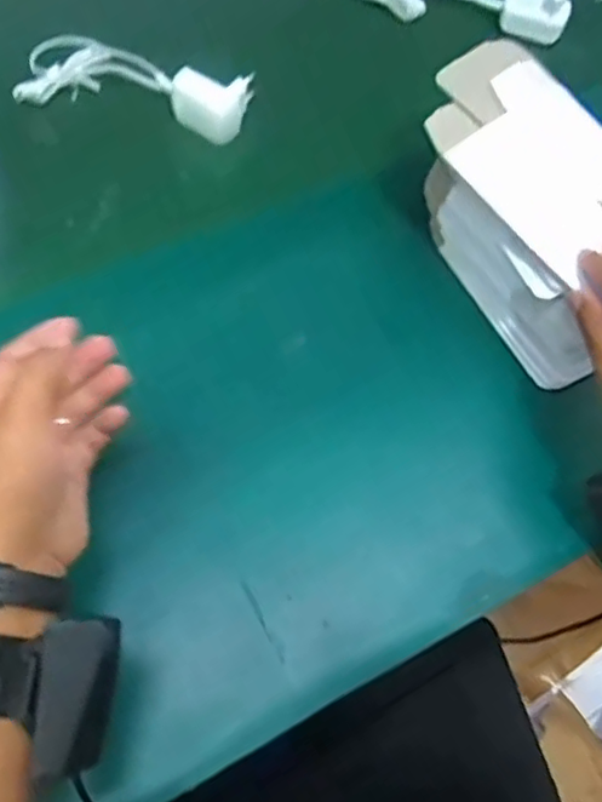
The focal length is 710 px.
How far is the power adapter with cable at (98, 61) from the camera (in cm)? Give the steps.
Edges: (28, 64), (246, 111)
Actual size ≈ 18.9 cm
Apparent size = √((246 - 28)² + (111 - 64)²) = 223 px
Distance from the camera = focal length · actual size / apparent size = 710 · 18.9 / 223 = 60.2 cm
